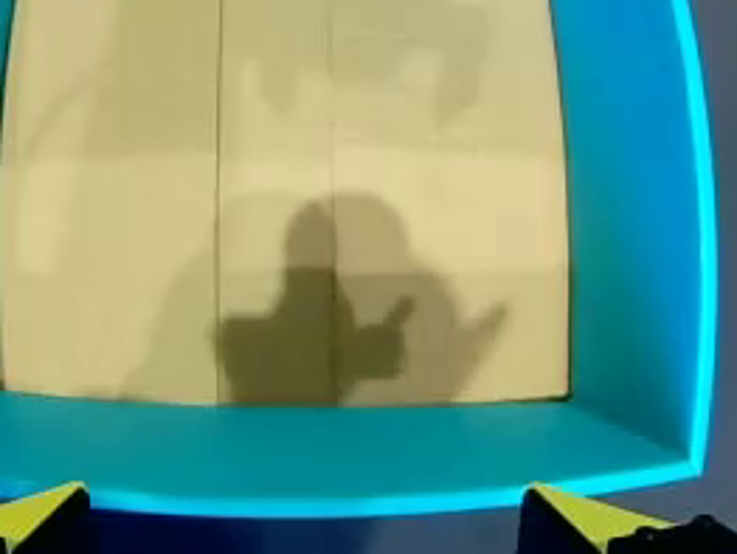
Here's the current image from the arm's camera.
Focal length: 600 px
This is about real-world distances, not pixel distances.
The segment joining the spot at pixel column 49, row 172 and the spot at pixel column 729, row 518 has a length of 21.6 in.
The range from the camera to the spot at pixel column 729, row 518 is 14.9 in.
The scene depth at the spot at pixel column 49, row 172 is 12.6 in.
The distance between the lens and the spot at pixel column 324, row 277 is 13.4 in.
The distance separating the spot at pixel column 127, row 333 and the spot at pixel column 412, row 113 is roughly 8.4 in.
